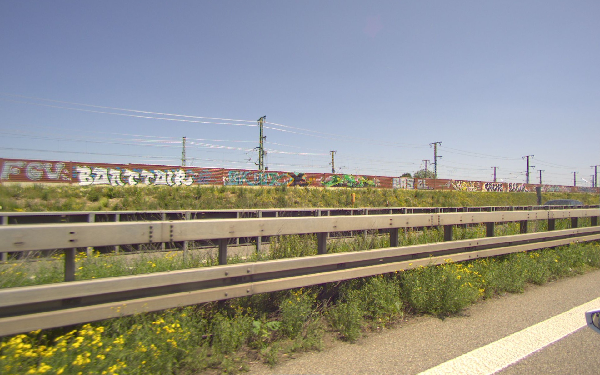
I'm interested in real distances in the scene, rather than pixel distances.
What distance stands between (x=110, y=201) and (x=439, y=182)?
1960 inches

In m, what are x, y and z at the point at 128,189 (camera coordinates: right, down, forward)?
(-17.41, -0.01, 30.79)

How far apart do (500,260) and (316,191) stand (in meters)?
36.8

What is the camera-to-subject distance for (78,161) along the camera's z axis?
30.3 metres

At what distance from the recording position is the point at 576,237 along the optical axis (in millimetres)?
7196

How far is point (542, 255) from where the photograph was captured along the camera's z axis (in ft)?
19.7

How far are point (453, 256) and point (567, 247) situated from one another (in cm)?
379

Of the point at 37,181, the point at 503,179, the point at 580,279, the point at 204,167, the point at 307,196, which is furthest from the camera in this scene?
the point at 503,179

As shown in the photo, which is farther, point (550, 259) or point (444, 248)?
point (550, 259)

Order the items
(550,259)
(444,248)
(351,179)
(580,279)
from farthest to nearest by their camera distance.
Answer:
1. (351,179)
2. (550,259)
3. (580,279)
4. (444,248)

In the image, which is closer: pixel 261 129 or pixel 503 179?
pixel 261 129

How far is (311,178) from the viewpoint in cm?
4409

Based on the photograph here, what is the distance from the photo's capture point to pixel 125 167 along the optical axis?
106ft

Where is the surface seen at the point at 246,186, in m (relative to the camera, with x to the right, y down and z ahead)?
(-6.73, -0.42, 37.32)

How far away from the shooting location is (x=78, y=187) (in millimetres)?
28369

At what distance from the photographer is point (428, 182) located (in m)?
57.2

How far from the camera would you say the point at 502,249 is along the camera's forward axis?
5.55 metres

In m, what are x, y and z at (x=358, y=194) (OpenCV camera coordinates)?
(8.00, 0.67, 44.03)

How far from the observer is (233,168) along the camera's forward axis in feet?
126

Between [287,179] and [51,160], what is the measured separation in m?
25.4

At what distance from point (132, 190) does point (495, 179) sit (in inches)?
2815

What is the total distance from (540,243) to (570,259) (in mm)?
781

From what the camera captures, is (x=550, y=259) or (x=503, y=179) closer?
(x=550, y=259)
